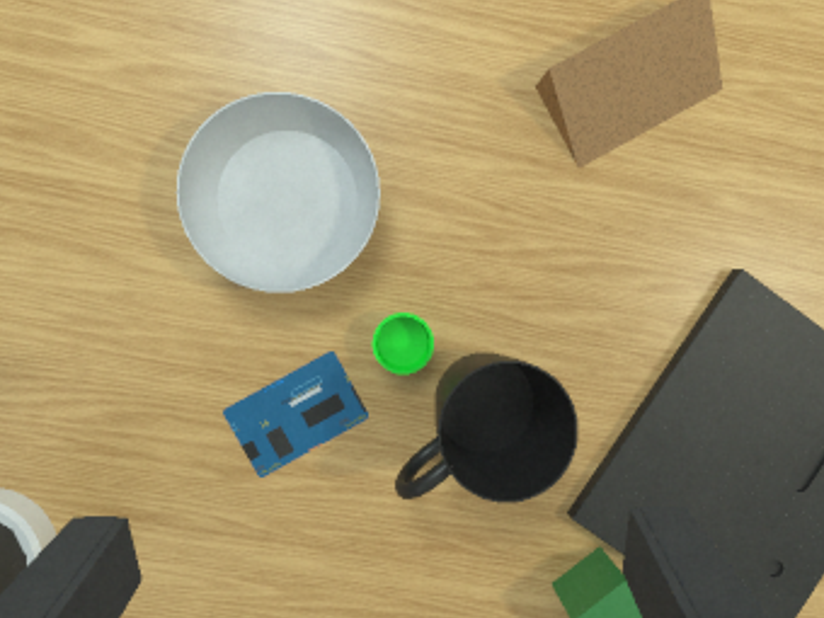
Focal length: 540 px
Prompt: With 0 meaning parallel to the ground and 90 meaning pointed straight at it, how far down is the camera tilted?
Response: around 86 degrees

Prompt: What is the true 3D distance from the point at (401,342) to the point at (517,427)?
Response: around 101 millimetres

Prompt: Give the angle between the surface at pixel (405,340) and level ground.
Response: around 0 degrees

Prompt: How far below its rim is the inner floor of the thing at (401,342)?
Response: around 16 millimetres

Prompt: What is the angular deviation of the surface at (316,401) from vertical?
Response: around 90 degrees

